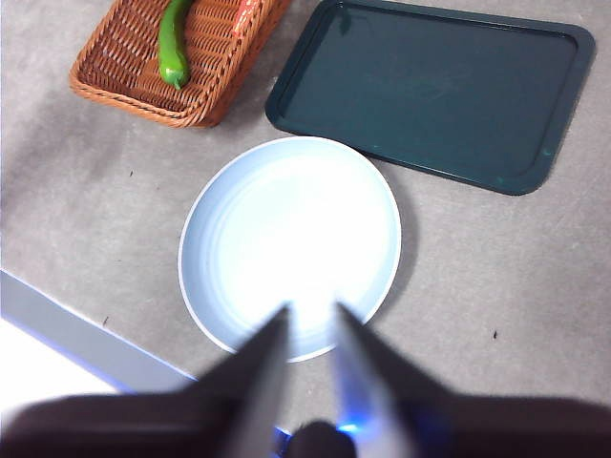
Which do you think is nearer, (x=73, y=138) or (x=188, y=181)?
(x=188, y=181)

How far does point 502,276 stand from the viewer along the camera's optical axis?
0.33 metres

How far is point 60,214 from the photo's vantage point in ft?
1.60

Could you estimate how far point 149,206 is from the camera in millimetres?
454

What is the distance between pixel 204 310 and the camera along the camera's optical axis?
38.3 cm

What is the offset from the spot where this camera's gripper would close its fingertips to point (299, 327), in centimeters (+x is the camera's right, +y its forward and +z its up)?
(-1.2, 22.7, -5.8)

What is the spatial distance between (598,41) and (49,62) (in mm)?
647

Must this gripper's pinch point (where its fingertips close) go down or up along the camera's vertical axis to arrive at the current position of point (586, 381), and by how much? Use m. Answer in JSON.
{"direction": "down", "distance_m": 0.077}

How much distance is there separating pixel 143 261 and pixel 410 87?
309 mm

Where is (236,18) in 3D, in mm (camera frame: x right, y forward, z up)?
(-81, 454, 219)

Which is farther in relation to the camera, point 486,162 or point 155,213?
point 155,213

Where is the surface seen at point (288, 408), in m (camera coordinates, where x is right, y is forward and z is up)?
(-0.019, 0.342, -0.144)

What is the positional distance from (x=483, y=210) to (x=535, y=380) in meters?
0.13

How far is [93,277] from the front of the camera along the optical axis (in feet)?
1.46

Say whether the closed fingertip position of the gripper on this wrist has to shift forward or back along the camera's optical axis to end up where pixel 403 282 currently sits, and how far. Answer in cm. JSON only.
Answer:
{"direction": "forward", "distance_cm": 21.4}

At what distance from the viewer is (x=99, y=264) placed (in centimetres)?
44.8

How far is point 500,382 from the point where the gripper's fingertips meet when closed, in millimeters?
230

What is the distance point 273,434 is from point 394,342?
25.3 centimetres

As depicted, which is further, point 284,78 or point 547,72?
point 284,78

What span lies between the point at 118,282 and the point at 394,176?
0.29 meters

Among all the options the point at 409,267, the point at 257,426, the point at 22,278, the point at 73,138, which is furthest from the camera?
the point at 73,138

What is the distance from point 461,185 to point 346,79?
15.8 cm

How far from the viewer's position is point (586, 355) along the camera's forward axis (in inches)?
11.55

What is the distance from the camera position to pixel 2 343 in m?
0.45

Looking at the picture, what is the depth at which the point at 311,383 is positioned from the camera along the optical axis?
1.126 feet

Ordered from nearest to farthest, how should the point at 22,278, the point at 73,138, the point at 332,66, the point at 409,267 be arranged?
the point at 409,267 → the point at 332,66 → the point at 22,278 → the point at 73,138

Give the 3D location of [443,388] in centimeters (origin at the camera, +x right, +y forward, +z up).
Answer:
(2.5, 8.3, -3.1)
